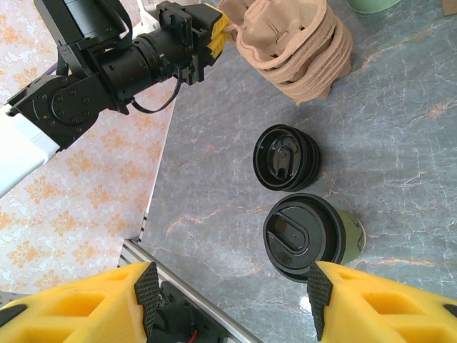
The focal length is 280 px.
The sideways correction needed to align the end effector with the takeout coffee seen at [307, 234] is 72 millimeters to the right.
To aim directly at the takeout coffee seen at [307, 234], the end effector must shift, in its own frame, down.
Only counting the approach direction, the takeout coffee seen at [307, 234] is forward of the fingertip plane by 144 millimeters.
